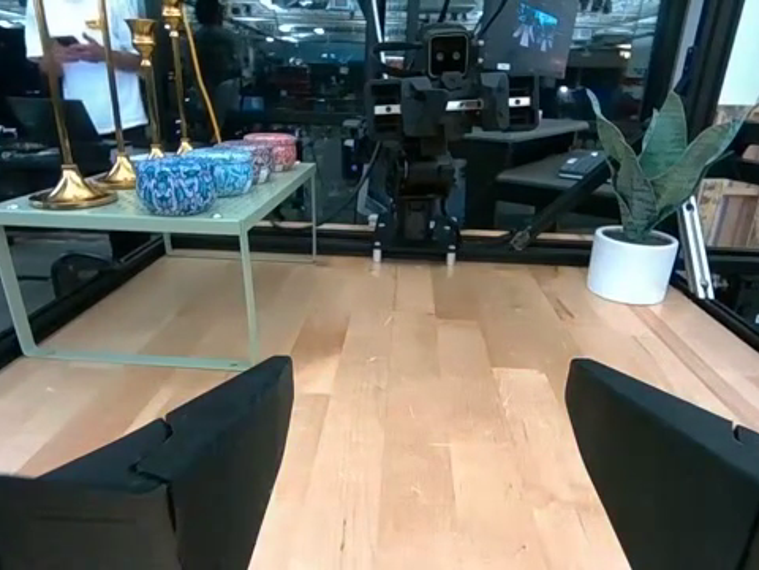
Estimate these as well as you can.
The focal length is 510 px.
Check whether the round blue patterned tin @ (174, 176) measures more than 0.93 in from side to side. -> yes
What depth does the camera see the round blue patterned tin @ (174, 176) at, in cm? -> It's about 40.3 cm away.
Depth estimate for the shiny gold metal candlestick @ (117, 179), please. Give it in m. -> 0.502 m.
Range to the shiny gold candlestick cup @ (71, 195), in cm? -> Depth: 42.5 cm.
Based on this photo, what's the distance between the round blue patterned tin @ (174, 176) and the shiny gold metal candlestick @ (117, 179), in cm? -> It comes to 14.0 cm.
